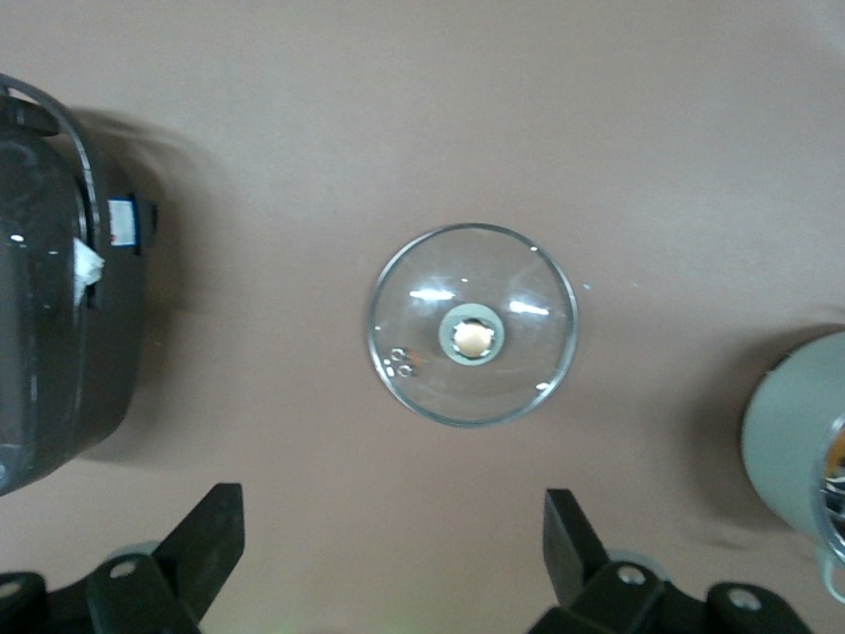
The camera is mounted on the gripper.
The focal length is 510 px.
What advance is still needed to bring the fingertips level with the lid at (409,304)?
44.0 cm

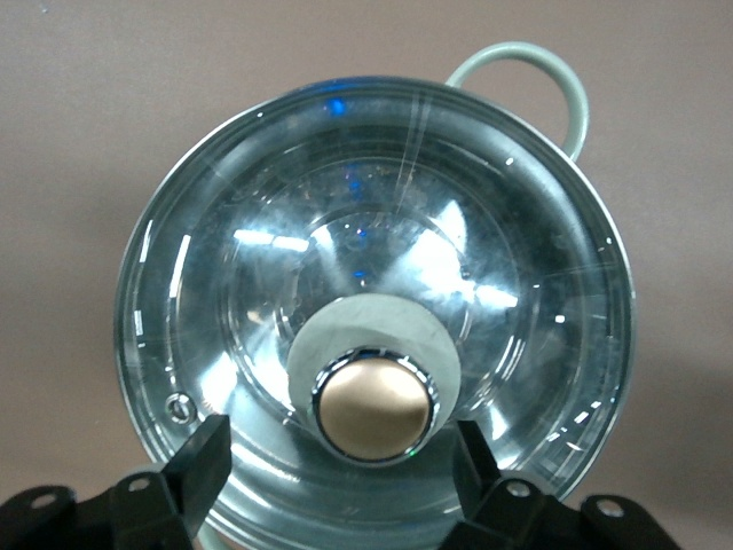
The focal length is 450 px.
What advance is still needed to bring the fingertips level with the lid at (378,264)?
6.6 cm

